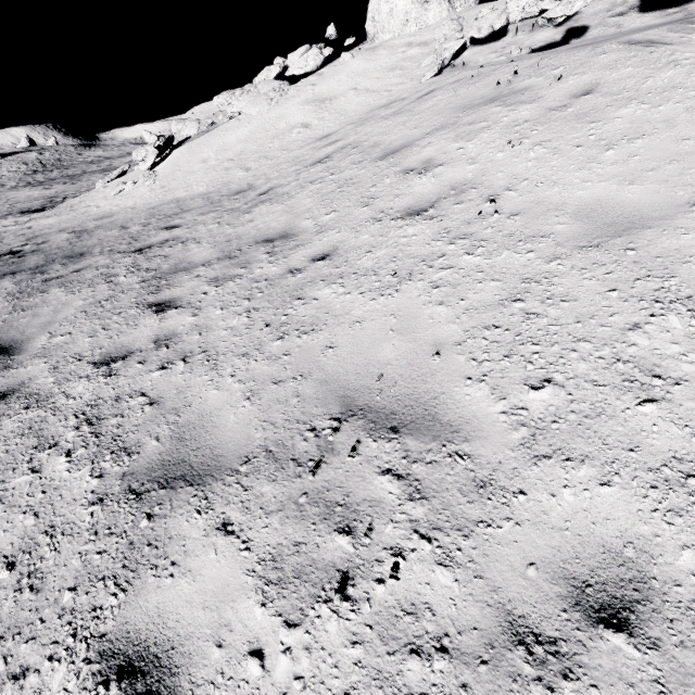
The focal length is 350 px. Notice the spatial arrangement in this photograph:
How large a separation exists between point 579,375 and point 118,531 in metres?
3.25

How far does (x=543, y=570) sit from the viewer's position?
5.75 feet

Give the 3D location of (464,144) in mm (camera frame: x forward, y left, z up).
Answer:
(5125, -1722, 2987)

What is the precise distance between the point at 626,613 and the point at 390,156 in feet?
20.5

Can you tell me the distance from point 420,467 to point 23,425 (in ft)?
13.0

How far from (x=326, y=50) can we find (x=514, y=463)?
52.9 ft

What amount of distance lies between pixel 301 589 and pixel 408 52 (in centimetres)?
1417

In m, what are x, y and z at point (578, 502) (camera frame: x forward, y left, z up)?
(1.91, -1.27, -0.85)

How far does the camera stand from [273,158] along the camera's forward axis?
392 inches

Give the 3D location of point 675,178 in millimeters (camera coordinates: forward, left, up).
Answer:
(3246, -3069, 1577)

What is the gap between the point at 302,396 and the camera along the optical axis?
291 centimetres

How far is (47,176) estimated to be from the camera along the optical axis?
155 feet

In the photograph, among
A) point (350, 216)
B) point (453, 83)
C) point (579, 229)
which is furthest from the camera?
point (453, 83)

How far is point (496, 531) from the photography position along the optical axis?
1906 mm

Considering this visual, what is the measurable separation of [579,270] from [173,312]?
4568 millimetres

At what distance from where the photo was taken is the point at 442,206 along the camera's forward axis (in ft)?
14.4

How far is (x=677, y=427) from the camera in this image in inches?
78.2

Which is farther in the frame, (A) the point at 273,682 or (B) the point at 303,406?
(B) the point at 303,406

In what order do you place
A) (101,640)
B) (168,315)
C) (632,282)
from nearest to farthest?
(101,640) → (632,282) → (168,315)

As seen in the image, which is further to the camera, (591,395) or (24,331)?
(24,331)

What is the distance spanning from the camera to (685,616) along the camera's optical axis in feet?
5.11

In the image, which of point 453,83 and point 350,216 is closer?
point 350,216

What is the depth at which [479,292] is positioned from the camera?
3094 mm
